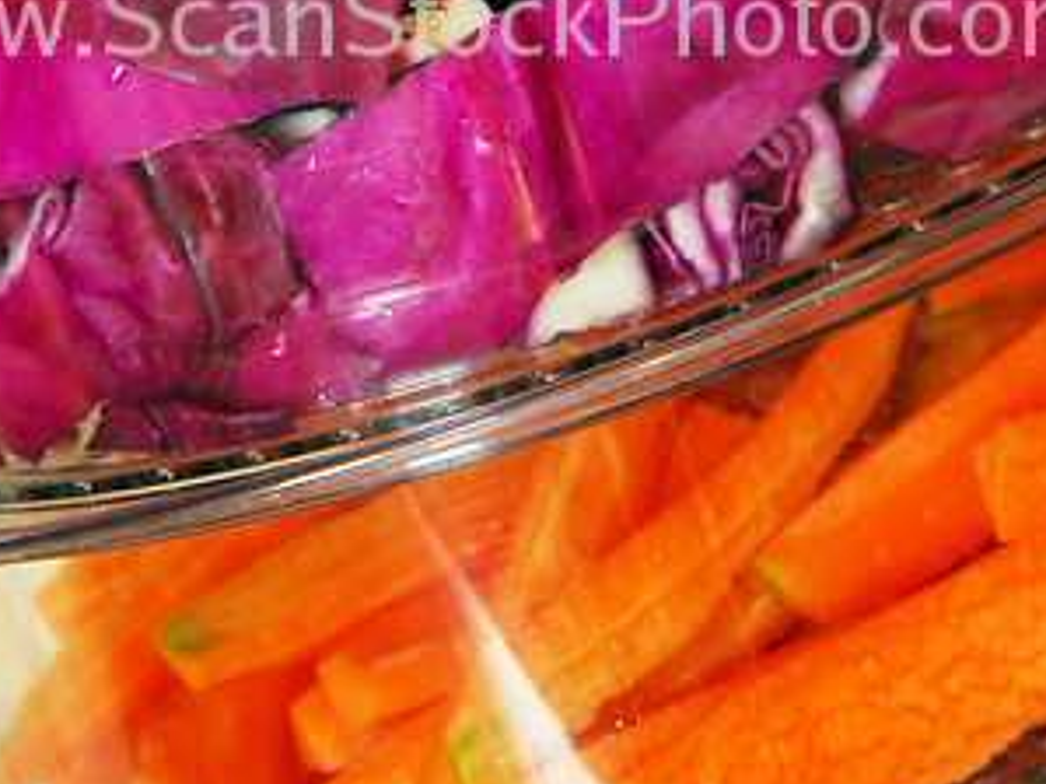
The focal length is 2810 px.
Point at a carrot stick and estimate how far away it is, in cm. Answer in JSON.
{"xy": [687, 551], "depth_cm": 39.8}
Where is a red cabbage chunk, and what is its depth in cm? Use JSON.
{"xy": [568, 124], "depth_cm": 34.4}
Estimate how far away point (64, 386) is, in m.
0.36
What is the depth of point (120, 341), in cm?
35.7
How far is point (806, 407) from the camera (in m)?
0.40
